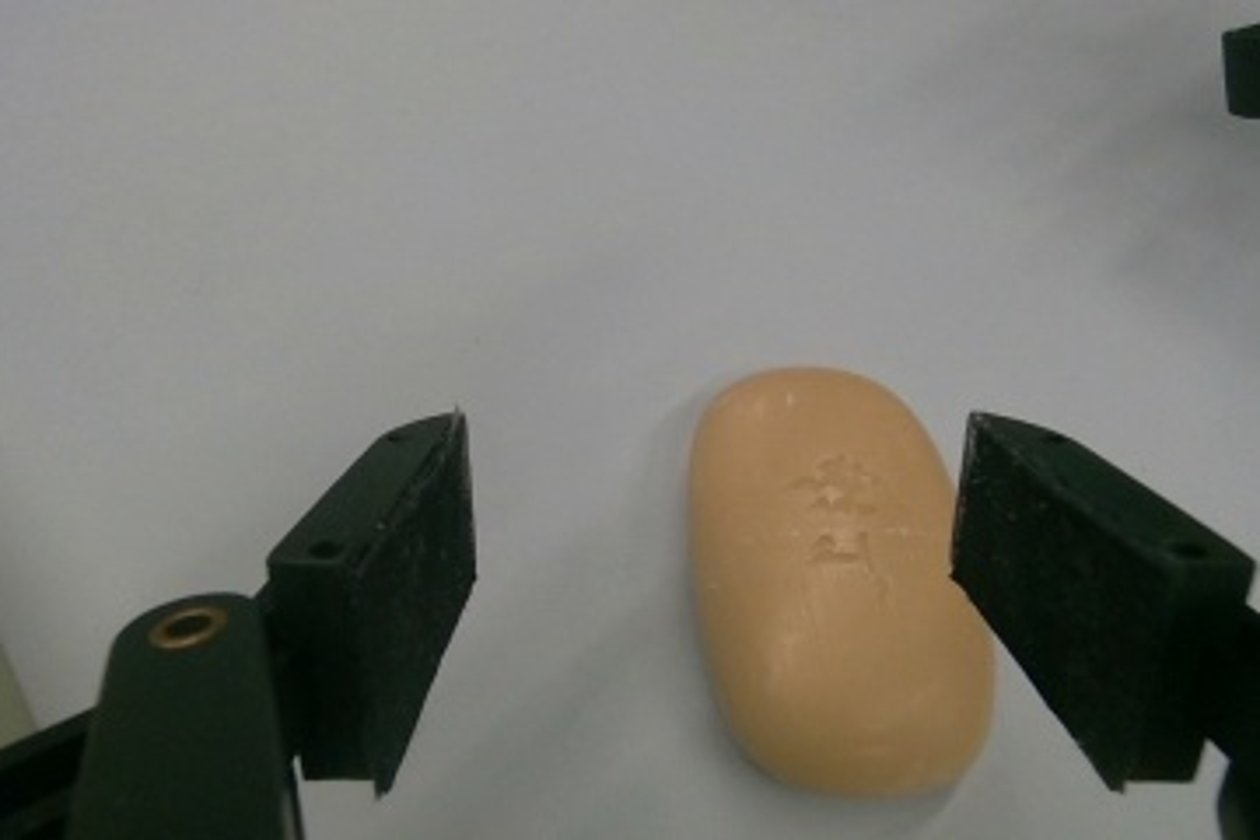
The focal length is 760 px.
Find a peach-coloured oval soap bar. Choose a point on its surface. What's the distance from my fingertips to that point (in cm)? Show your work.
Where the fingertips would meet: pixel (698, 470), depth ≈ 11.4 cm
Peach-coloured oval soap bar: pixel (848, 635), depth ≈ 13.6 cm
Forward = object depth - fingertip depth = 13.6 - 11.4 = 2.2 cm
Right of the fingertips ≈ 2.9 cm
Down from the fingertips ≈ 3.1 cm
Total distance = √(forward² + right² + down²) = √(2.2² + 2.9² + 3.1²) = 4.8 cm
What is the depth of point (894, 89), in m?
0.275
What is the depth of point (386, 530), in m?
0.073
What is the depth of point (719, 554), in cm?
15.0
